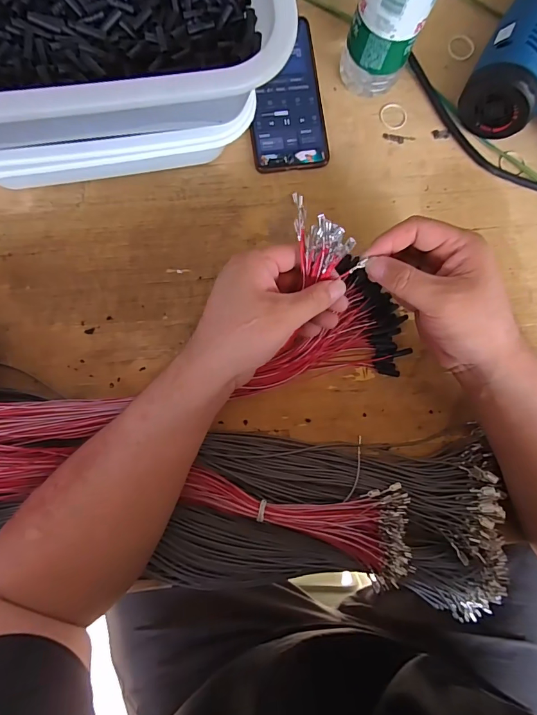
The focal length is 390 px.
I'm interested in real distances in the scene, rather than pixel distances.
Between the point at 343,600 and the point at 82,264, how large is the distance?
564 mm

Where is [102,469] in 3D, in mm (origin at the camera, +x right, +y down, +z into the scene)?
(-121, 81, 286)

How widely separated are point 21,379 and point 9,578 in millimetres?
176

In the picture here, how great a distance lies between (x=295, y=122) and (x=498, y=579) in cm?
47.7

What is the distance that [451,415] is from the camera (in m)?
0.39

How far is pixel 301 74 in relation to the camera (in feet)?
1.35

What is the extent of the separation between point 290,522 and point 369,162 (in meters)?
0.36

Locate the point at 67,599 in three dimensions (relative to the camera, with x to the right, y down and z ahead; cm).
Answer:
(-14.9, 17.9, 29.1)

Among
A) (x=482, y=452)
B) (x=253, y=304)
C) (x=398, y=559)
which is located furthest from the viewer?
(x=482, y=452)

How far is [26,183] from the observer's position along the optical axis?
0.37 meters

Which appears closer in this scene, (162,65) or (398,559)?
(162,65)

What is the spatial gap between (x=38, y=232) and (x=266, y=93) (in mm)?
271

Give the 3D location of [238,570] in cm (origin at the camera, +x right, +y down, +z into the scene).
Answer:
(-2.7, 19.2, 35.5)

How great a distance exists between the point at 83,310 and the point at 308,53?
1.165 ft

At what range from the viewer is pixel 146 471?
11.40 inches

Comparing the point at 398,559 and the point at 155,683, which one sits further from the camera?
the point at 155,683

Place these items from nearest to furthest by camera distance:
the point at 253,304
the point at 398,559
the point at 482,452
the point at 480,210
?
the point at 253,304 < the point at 398,559 < the point at 482,452 < the point at 480,210

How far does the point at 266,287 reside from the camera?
0.980 feet

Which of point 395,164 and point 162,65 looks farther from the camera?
point 395,164

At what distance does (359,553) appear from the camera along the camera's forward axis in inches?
13.64

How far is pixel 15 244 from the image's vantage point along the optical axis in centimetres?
39.0

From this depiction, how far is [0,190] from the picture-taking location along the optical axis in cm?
39.2

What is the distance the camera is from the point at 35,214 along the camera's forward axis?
393 millimetres
